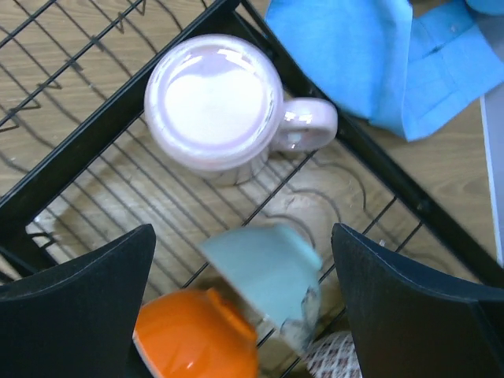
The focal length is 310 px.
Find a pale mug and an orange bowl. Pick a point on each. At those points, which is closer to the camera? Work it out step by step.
Pale mug: at (217, 113), depth ≈ 18.3 cm
Orange bowl: at (190, 335), depth ≈ 21.0 cm
Compare the depths: 18.3 < 21.0
Closer to the camera: pale mug
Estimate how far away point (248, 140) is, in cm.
18.3
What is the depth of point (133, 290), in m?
0.12
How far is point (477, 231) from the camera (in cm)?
32.8
